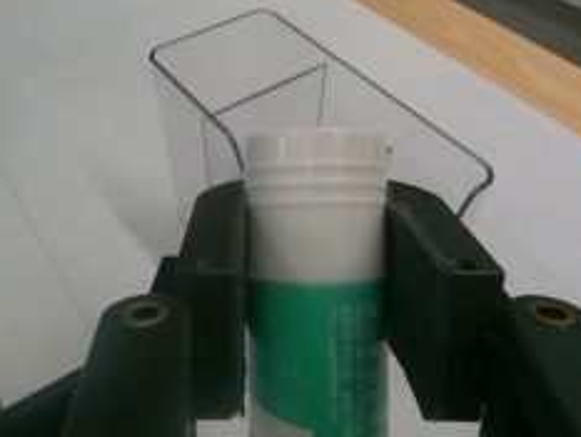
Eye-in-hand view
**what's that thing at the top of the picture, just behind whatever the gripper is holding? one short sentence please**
it's a clear plastic bin with a divider inside.

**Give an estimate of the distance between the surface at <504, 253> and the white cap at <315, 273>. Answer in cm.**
22.1 centimetres

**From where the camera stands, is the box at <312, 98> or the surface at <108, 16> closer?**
the box at <312, 98>

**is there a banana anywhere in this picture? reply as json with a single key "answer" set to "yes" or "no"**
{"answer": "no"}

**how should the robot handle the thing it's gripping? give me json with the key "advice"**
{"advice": "keep a steady, moderate grip on its sides and hold it upright, without squeezing hard enough to dent it"}

